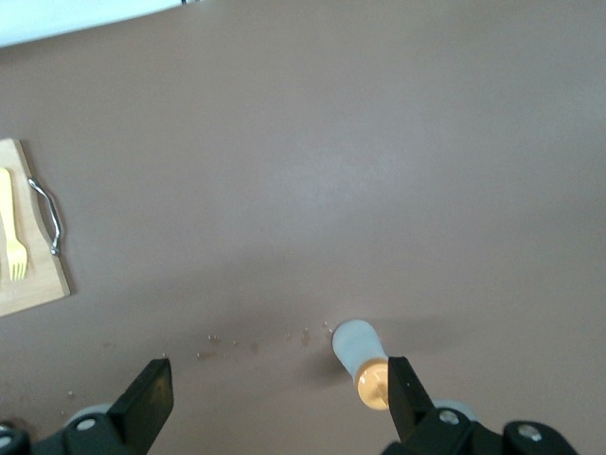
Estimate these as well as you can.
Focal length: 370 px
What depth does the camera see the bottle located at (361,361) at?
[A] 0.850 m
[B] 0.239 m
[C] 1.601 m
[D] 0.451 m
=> D
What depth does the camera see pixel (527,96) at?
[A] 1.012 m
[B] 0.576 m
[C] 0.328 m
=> B
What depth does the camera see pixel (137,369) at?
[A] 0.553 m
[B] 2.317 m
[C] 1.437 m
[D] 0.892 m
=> A
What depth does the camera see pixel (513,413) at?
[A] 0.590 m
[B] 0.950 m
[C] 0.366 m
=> A
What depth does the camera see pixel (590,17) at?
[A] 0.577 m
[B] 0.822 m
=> A
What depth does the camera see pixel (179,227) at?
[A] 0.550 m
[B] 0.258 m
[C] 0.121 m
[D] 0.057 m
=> A
